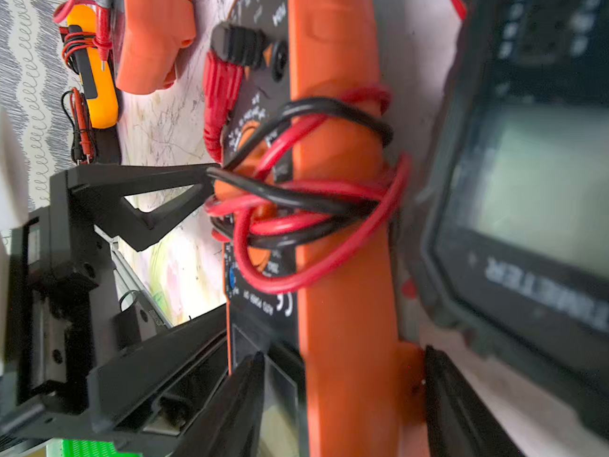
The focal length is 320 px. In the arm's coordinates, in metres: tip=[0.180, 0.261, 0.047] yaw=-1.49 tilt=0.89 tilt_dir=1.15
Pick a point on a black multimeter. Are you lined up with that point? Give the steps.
Black multimeter: pixel (603, 122)
Where the gripper would land if lowered vertically: (341, 370)
Error right in the picture ~ 0.059 m
Error up in the picture ~ 0.063 m
Picture right, in the arm's axes = (cos(yaw), sin(yaw)) = (cos(-1.49), sin(-1.49)) = (0.081, -0.997)
Picture up, in the arm's axes = (-sin(yaw), cos(yaw)) = (0.997, 0.081)
Move = error right * picture right + error up * picture up = 0.059 * (0.081, -0.997) + 0.063 * (0.997, 0.081) = (0.068, -0.054) m
Target = tip + move = (0.180, 0.261) + (0.068, -0.054) = (0.248, 0.207) m
Length of the move = sqrt(0.068**2 + (-0.054)**2) = 0.087 m
Lined up (within 0.02 m)? 0.087 >= 0.02, so no
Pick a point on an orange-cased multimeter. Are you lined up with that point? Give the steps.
Orange-cased multimeter: pixel (342, 401)
Where the gripper would land if lowered vertically: (341, 370)
Error right in the picture ~ 0.018 m
Error up in the picture ~ 0.010 m (as if seen from straight overhead; perspective puts the point's pixel below the landing spot)
Picture right, in the arm's axes = (cos(yaw), sin(yaw)) = (cos(-1.49), sin(-1.49)) = (0.081, -0.997)
Picture up, in the arm's axes = (-sin(yaw), cos(yaw)) = (0.997, 0.081)
Move = error right * picture right + error up * picture up = 0.018 * (0.081, -0.997) + 0.010 * (0.997, 0.081) = (0.011, -0.017) m
Target = tip + move = (0.180, 0.261) + (0.011, -0.017) = (0.191, 0.244) m
Length of the move = sqrt(0.011**2 + (-0.017)**2) = 0.02025 m
Lined up (within 0.02 m)? 0.02025 >= 0.02, so no
